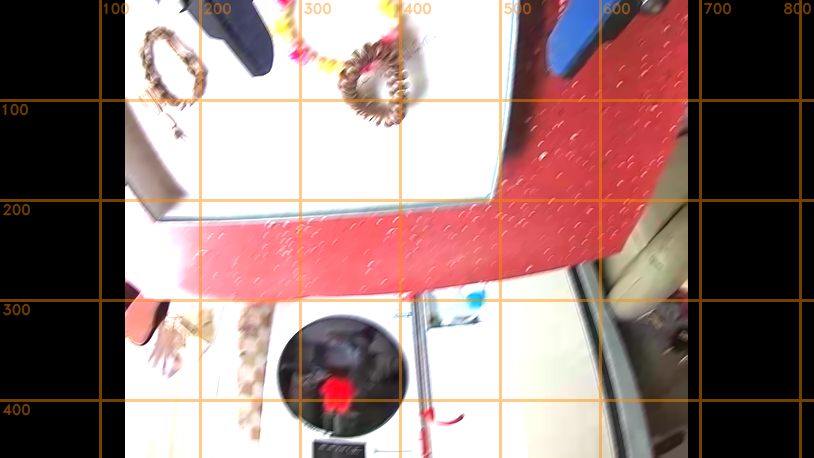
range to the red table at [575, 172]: 26.0cm
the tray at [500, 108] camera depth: 17.4cm
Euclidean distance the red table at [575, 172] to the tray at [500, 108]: 13.0cm
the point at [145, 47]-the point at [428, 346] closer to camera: the point at [145, 47]
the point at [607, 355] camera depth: 80.4cm
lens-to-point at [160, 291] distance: 43.0cm
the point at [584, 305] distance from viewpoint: 92.2cm
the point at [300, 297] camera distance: 42.2cm
